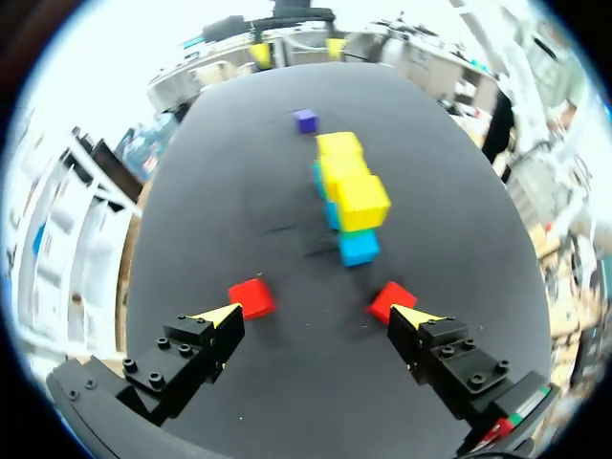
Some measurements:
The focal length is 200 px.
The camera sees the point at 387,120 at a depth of 0.33 meters.
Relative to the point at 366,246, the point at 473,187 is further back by 0.07 meters.
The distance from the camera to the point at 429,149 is 0.29 meters.
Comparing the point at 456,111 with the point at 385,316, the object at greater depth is the point at 456,111.
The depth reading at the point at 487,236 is 0.21 meters.
